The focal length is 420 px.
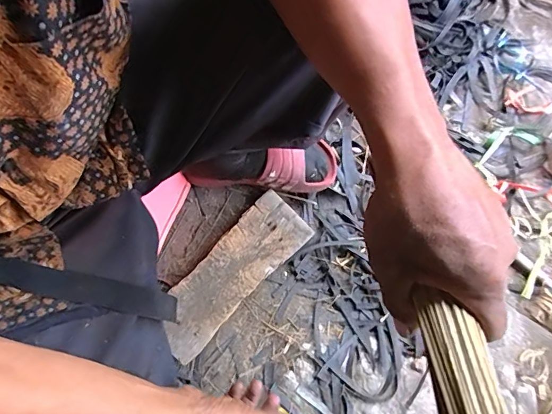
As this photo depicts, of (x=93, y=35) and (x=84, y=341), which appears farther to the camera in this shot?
(x=84, y=341)

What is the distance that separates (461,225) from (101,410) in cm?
33.7

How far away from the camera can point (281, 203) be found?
71.8 centimetres

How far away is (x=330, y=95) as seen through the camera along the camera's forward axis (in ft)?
1.255

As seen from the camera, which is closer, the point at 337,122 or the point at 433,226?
the point at 433,226

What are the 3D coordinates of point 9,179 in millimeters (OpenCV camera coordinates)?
(-216, -23, 339)

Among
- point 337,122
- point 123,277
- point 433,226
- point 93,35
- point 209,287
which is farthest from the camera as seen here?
point 337,122

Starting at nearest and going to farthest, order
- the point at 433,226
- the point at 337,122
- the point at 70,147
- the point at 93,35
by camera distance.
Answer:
the point at 433,226, the point at 93,35, the point at 70,147, the point at 337,122

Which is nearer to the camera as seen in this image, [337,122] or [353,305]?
[353,305]

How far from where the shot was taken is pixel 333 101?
15.09 inches

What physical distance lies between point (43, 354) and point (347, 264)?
0.491 m

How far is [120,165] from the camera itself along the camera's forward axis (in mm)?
445

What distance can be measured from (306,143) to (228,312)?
30.5 centimetres

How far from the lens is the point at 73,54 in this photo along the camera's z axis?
27.9 cm

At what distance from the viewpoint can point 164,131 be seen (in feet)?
1.493

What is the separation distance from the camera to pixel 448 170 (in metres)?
0.247

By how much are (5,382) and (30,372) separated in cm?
2.0

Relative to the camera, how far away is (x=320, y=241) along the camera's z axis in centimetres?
74.5

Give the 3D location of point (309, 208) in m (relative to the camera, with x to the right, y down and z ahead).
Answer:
(0.060, 0.002, 0.766)

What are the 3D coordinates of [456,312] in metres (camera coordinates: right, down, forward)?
(0.108, 0.064, 0.252)

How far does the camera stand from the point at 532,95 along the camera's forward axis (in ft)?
2.828

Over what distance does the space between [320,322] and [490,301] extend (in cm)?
51.7

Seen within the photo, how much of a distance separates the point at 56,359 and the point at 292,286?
1.394 ft
